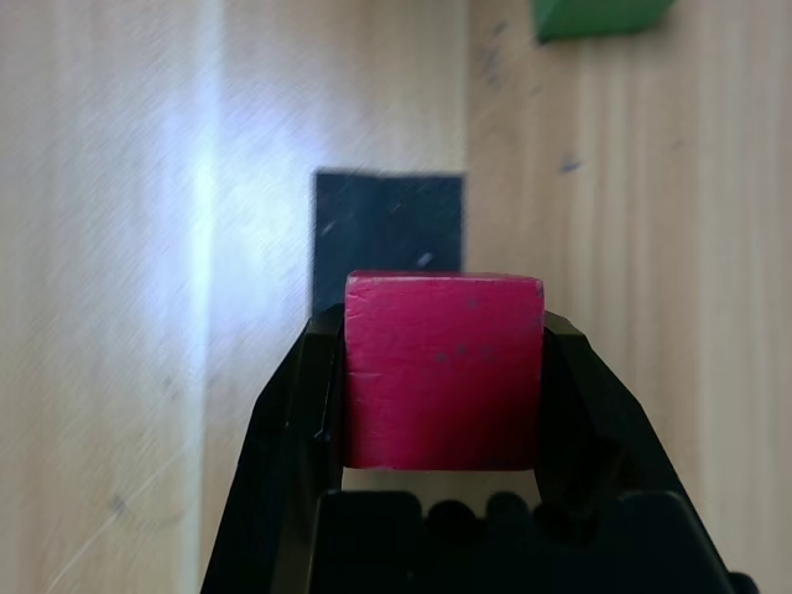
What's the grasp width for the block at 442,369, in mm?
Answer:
39 mm
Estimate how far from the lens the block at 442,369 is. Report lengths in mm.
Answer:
98 mm
